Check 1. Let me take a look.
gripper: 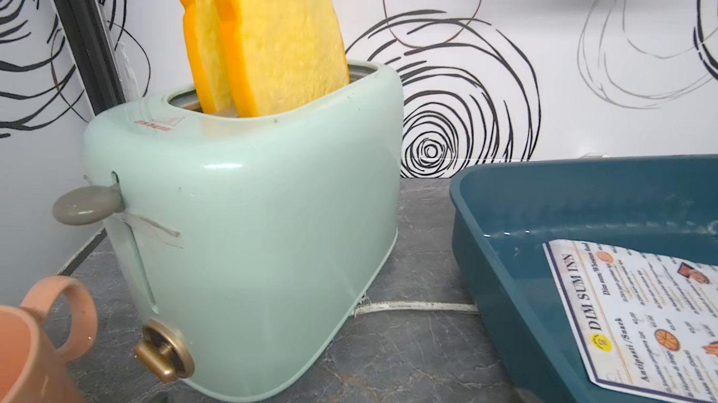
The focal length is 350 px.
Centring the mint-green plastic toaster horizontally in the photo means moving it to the right.
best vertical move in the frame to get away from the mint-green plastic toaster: down
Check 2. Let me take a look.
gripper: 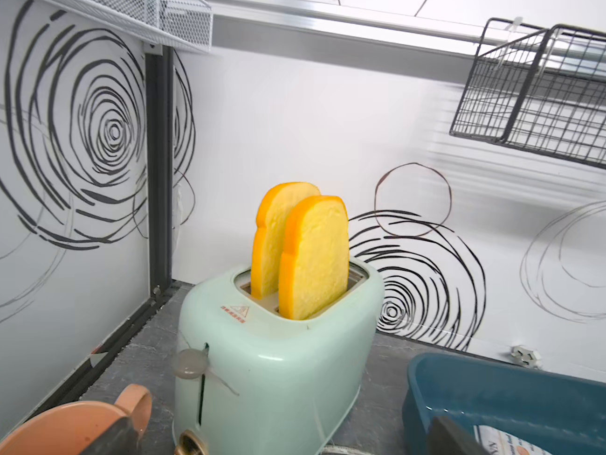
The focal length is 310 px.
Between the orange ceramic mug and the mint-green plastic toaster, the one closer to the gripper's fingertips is the mint-green plastic toaster.
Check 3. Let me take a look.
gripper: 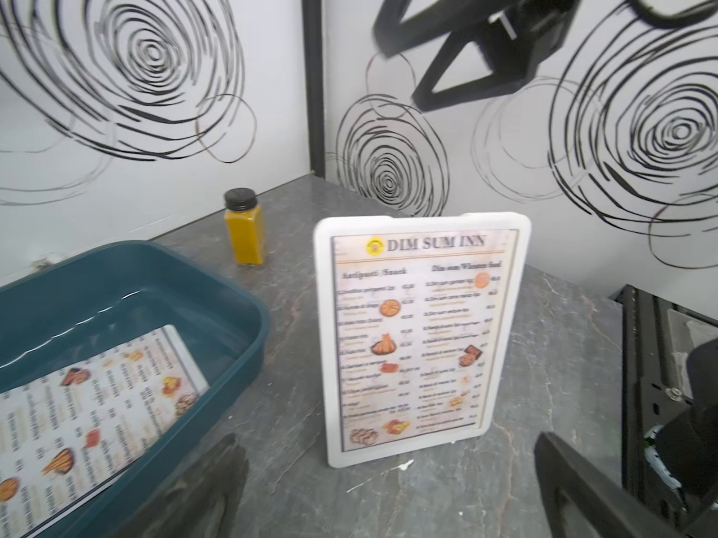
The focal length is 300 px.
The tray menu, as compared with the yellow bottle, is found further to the right in the image.
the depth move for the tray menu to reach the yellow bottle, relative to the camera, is farther
